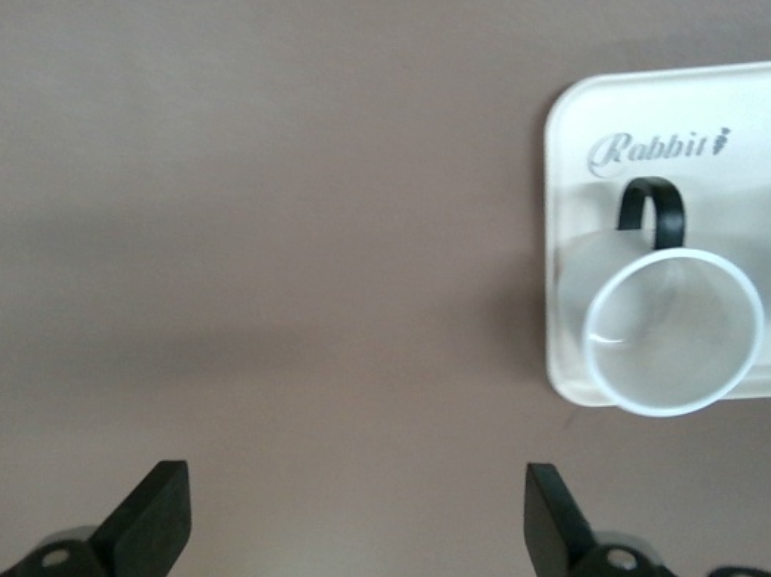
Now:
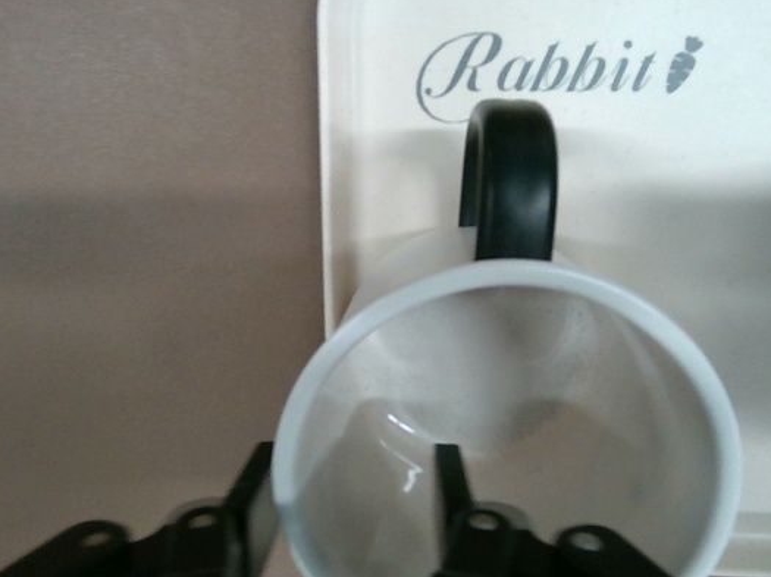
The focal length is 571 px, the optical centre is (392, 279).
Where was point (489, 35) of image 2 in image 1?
[624, 134]
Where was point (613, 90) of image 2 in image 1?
[687, 156]
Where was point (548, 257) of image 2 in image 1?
[682, 245]
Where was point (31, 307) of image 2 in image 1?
[378, 290]
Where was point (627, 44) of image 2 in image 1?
[692, 133]
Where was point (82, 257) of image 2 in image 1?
[408, 260]
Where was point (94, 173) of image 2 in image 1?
[417, 216]
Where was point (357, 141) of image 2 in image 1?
[560, 191]
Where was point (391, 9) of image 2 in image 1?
[576, 126]
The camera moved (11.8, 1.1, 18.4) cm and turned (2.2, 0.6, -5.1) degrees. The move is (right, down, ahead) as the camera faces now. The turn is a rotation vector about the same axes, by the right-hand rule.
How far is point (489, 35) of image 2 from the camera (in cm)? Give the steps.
In image 1: (624, 134)
Lens distortion: small
Corrected for the turn = (624, 134) rotated by (-2.2, -0.6, 5.1) degrees = (626, 178)
Disparity in y = 178 - 35 = 143 px
Pixels from centre = 178 - 279 = -101 px
Depth = (focal length × move down - pixels from centre × move ahead) / disparity = (571 × 1.1 - (-101) × 18.4) / 143 = (628.1 - (-1858.4)) / 143 = 2486.5 / 143 = 17.4 cm
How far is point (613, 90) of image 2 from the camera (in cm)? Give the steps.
In image 1: (687, 156)
Lens distortion: small
Corrected for the turn = (687, 156) rotated by (-2.2, -0.6, 5.1) degrees = (686, 205)
Disparity in y = 205 - 90 = 115 px
Pixels from centre = 205 - 279 = -74 px
Depth = (focal length × move down - pixels from centre × move ahead) / disparity = (571 × 1.1 - (-74) × 18.4) / 115 = (628.1 - (-1361.6)) / 115 = 1989.7 / 115 = 17.3 cm
